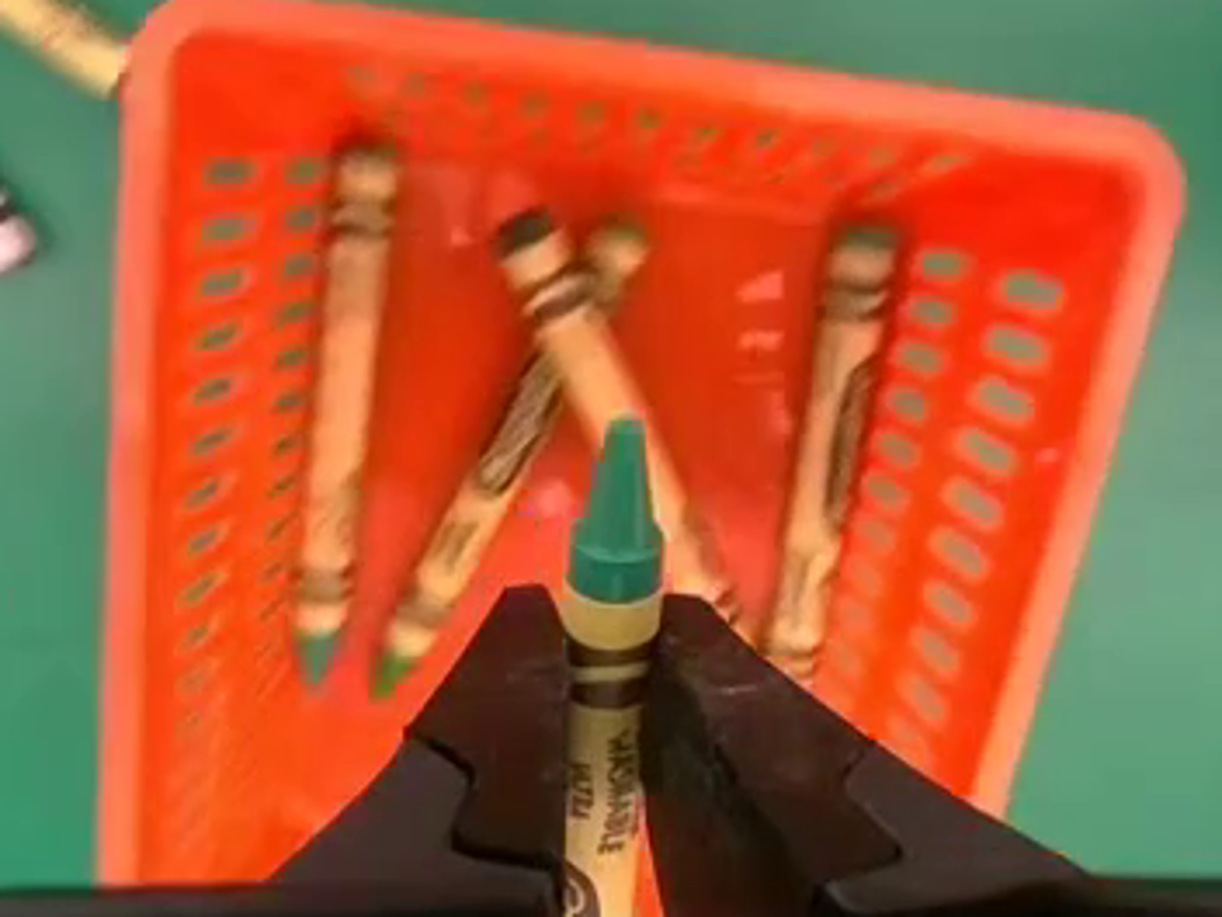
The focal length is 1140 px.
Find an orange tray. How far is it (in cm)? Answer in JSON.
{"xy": [206, 373], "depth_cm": 14.3}
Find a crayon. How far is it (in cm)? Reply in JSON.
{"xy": [609, 588], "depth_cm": 9.4}
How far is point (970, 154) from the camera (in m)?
0.126
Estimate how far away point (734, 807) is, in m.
0.073
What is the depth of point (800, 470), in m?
0.180
